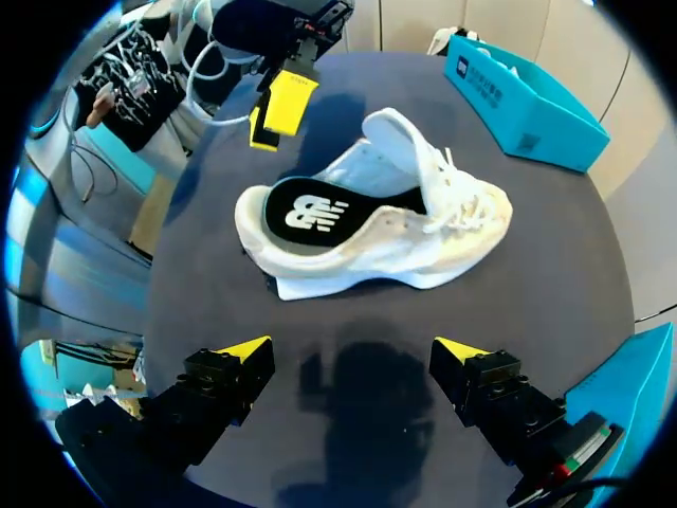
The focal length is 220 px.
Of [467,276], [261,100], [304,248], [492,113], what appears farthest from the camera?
[492,113]

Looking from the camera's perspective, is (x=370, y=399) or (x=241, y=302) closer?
(x=370, y=399)

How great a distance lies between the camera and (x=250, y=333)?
0.745 feet

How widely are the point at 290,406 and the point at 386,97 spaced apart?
54.7 cm

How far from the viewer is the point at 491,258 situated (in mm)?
239

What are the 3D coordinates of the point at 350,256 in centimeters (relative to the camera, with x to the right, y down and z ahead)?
(-0.2, -0.2, 16.2)

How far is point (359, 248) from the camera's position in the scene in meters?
0.158

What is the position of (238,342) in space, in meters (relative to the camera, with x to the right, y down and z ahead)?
(-0.135, 0.097, 0.224)

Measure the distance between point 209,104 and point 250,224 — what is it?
2492mm

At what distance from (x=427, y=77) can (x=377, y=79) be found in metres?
0.144

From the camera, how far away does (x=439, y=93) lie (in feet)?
1.246

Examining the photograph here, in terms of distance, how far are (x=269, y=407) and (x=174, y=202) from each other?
1.293 ft

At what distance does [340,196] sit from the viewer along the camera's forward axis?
0.197m

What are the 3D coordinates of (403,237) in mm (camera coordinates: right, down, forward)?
(36, -16, 158)

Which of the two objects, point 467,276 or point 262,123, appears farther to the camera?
point 467,276

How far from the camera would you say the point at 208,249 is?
0.890 ft

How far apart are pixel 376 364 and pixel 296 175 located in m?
0.272

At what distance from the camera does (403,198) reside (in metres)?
0.230

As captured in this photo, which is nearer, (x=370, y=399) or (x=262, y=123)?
(x=262, y=123)

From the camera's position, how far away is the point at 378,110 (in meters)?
0.354

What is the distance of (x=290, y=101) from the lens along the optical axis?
0.357ft

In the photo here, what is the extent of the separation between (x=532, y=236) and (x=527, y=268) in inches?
2.17

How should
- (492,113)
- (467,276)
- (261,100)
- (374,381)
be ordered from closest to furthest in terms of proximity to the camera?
1. (261,100)
2. (374,381)
3. (467,276)
4. (492,113)
